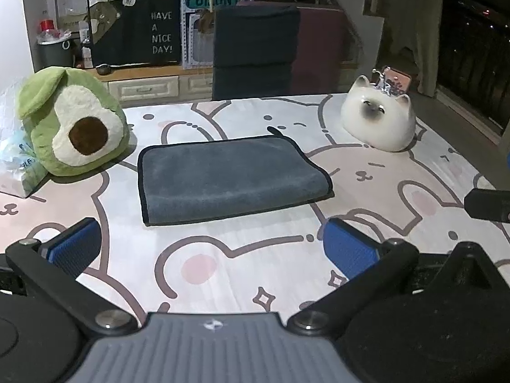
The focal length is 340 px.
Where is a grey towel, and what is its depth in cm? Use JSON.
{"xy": [231, 179], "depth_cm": 54.7}
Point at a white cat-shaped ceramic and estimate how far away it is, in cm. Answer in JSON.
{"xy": [380, 120], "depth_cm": 62.2}
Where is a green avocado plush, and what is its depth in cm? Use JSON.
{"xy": [74, 129], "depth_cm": 52.4}
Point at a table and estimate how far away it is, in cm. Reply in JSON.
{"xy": [168, 269], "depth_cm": 41.1}
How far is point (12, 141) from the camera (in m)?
0.492
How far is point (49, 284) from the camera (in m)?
0.071
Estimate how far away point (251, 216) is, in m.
0.495
